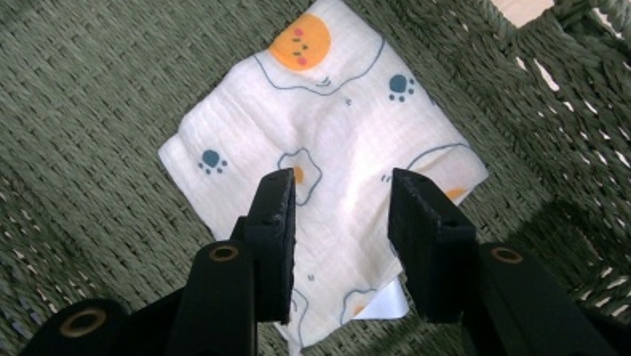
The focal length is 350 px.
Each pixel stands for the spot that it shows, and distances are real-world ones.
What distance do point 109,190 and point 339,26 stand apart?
175 mm

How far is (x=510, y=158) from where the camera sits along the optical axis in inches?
8.17

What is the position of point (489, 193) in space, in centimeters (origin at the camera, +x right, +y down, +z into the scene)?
(10.5, 1.0, 20.8)

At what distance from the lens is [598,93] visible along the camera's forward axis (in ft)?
0.40

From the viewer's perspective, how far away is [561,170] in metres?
0.18

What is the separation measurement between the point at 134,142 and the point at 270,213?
0.569 feet

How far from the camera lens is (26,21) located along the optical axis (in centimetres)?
21.6

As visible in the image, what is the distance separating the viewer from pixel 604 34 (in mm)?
106

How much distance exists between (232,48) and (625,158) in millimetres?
201

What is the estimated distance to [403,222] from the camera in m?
0.10

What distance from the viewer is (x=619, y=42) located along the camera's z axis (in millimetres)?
104

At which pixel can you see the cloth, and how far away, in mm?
(326, 144), 188 mm

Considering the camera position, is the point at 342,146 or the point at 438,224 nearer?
the point at 438,224

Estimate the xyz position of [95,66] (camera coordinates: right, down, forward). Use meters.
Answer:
(-0.139, -0.071, 0.216)

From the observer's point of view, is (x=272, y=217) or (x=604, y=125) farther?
(x=604, y=125)

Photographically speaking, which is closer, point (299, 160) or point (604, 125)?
point (604, 125)

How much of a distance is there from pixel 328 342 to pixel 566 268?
15.1cm

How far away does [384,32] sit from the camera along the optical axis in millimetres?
206
